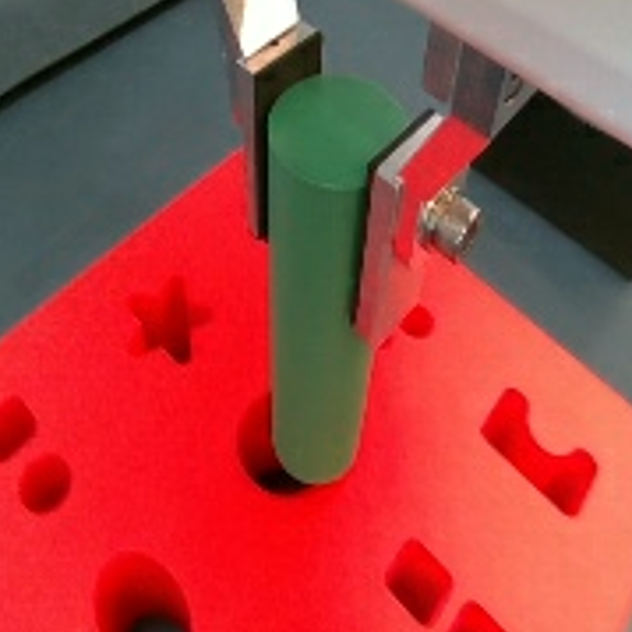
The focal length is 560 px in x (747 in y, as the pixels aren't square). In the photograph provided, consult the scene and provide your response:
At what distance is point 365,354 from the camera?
15.6cm

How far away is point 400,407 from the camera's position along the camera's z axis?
0.220m

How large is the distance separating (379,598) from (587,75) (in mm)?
147

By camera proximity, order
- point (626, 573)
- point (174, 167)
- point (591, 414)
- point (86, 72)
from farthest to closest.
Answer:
point (86, 72)
point (174, 167)
point (591, 414)
point (626, 573)

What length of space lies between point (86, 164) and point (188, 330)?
0.145 m

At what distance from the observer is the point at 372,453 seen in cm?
20.9

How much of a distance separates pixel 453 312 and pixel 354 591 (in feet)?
0.351

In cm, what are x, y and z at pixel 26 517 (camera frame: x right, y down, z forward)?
(-10.0, 5.2, 18.3)

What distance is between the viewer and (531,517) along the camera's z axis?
202 mm

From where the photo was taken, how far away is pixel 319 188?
119 millimetres

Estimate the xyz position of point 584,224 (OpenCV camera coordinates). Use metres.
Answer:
(0.163, -0.042, 0.346)

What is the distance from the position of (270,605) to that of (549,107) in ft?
0.886

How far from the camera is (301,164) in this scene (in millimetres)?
121

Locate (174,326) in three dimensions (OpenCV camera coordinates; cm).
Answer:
(-6.5, 0.4, 25.1)

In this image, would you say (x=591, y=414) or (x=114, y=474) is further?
(x=591, y=414)

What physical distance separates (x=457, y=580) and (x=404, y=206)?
11.7 centimetres

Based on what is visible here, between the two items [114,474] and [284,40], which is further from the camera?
[114,474]

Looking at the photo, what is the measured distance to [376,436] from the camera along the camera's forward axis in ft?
0.698

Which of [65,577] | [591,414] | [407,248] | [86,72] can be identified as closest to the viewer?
[407,248]

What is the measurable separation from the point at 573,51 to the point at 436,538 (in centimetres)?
15.1

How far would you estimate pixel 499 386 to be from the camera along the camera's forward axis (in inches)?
9.06

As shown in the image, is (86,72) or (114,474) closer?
(114,474)

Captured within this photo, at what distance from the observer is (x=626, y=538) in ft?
0.664
